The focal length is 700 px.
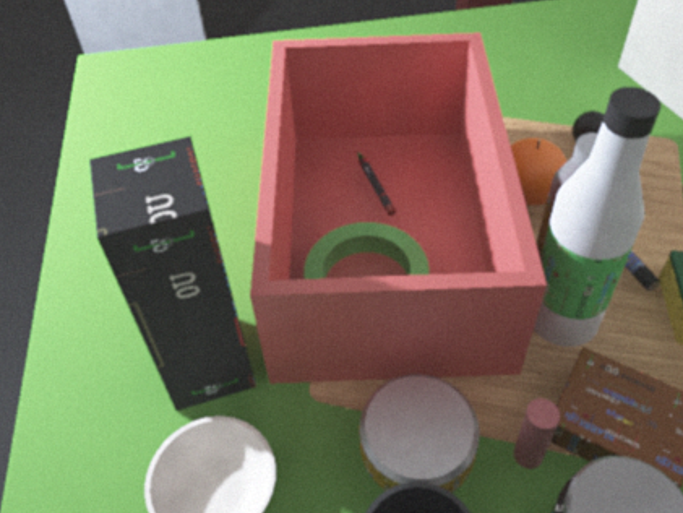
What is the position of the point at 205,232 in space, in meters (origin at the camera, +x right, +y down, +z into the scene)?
(-0.081, -0.014, 0.420)

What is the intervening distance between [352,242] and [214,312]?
188 millimetres

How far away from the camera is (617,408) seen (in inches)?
20.26

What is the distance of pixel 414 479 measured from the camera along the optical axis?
0.48 metres

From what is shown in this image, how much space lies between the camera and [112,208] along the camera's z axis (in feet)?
1.35

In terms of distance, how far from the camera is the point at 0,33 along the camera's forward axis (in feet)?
7.11

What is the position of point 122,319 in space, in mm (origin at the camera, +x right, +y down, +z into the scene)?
(-190, 53, 618)

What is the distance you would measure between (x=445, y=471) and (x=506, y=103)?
448 mm

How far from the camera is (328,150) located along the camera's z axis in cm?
73.7

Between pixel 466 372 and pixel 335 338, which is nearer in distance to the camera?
pixel 335 338

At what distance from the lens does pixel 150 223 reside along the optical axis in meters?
0.40

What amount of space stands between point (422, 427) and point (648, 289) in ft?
0.81

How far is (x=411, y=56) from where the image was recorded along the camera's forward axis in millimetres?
667

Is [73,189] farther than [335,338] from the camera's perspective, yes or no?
Yes

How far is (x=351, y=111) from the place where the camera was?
720mm

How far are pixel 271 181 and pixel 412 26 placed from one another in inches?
17.12

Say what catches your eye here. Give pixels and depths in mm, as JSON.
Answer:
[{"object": "bottle", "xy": [596, 223], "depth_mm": 470}, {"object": "bowl", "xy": [210, 481], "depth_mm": 521}]
